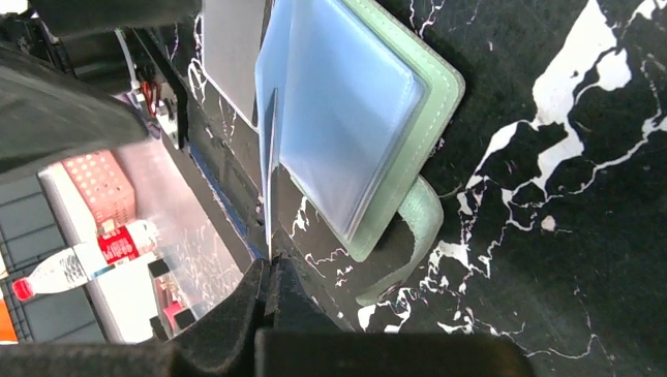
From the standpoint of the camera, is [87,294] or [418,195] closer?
[418,195]

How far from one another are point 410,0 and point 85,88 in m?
0.099

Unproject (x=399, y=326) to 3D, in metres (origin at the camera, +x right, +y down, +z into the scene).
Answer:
(0.031, 0.065, 0.210)

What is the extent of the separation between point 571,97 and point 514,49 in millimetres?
19

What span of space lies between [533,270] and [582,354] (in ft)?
0.092

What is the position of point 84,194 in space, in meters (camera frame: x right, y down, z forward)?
(-0.410, 0.010, 0.701)

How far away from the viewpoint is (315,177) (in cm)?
20.2

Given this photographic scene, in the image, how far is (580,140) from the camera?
0.115 metres

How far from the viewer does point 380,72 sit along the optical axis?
0.487 feet

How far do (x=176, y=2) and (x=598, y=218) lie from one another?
16.5 centimetres

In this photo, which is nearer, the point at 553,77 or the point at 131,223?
the point at 553,77

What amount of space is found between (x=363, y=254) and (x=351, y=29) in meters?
0.095

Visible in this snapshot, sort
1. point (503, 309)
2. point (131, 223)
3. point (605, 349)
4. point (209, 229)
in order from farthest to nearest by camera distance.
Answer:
point (131, 223), point (209, 229), point (503, 309), point (605, 349)

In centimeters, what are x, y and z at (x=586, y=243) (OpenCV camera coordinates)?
(6.6, 1.5, 12.2)

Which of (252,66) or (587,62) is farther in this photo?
(252,66)

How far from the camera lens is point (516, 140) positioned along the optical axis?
0.129 meters

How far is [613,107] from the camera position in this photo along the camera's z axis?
107mm

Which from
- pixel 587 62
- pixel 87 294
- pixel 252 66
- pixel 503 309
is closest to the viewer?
pixel 587 62

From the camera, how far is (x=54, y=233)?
2.289 meters

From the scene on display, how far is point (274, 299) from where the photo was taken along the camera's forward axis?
0.099 meters

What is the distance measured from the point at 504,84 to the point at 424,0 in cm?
3.5

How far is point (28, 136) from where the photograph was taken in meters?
0.129

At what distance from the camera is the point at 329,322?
0.276ft
